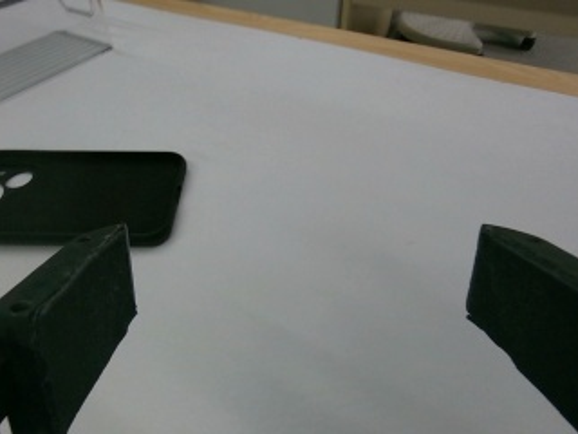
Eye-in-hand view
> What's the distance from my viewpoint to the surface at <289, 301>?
Depth: 0.195 m.
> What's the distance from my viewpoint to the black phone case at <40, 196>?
Depth: 0.241 m.
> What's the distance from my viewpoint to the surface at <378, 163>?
Depth: 0.271 m.
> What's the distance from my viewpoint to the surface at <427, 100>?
Depth: 0.329 m.
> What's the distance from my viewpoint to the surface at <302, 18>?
Depth: 1.462 m.
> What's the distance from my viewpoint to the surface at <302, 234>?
Depth: 0.226 m.
